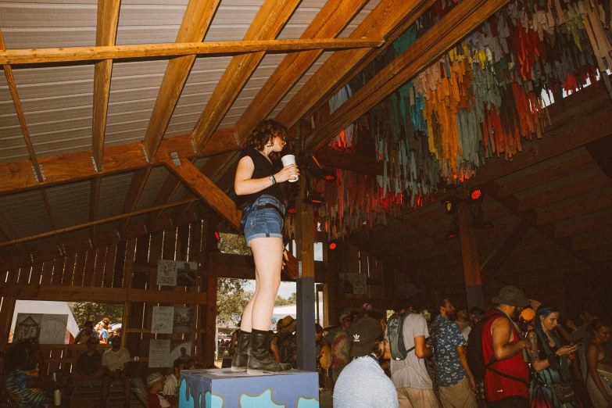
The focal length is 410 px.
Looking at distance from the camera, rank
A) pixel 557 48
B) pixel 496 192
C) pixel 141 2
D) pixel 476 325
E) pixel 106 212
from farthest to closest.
pixel 496 192
pixel 106 212
pixel 557 48
pixel 476 325
pixel 141 2

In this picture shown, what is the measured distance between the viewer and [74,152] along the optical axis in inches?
171

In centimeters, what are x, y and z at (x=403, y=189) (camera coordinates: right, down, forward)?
(159, -24, 661)

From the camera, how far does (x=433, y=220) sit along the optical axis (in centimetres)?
1129

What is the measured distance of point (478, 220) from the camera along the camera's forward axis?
8.17 meters

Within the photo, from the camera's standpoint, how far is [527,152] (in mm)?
7633

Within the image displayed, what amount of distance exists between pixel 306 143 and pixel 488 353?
3.13m

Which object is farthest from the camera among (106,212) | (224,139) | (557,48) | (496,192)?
(496,192)

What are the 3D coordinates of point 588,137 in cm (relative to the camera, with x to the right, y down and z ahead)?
(468, -110, 670)

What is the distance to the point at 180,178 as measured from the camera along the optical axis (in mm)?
4770

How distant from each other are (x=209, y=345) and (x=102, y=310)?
8478mm

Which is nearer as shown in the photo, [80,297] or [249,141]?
[249,141]

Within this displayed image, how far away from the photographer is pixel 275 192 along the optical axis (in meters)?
2.37

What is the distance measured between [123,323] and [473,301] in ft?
25.2

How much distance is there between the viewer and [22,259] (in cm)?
860

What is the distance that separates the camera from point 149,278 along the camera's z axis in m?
10.2

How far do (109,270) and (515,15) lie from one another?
378 inches

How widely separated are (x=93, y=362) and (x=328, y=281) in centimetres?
682

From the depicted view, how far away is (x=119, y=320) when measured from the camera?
18203 mm

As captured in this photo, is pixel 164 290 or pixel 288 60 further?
pixel 164 290

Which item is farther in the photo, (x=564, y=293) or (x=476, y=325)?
(x=564, y=293)

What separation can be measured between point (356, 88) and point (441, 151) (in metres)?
1.28

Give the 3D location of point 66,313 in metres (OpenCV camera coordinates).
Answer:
(-5.72, 2.60, 9.65)
